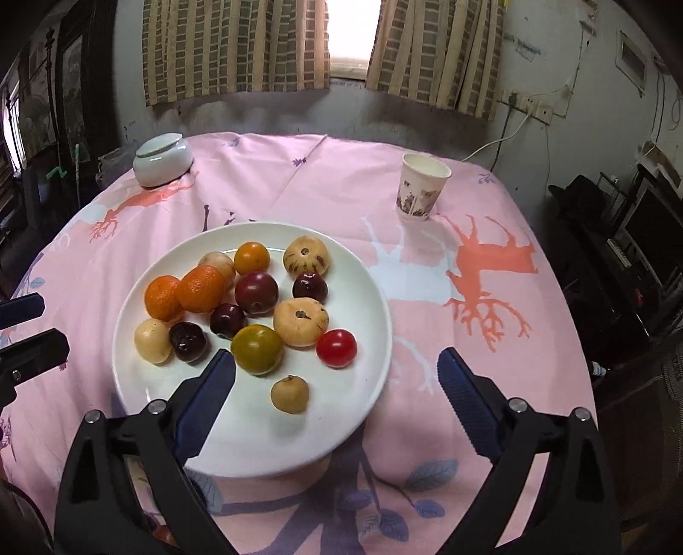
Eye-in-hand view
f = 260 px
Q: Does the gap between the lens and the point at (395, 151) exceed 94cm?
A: no
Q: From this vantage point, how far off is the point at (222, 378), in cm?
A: approximately 9.5cm
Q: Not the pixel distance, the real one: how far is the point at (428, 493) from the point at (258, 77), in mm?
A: approximately 1083mm
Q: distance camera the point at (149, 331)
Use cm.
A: approximately 17.7cm
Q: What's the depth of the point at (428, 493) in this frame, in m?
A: approximately 0.140m
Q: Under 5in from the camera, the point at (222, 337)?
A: no
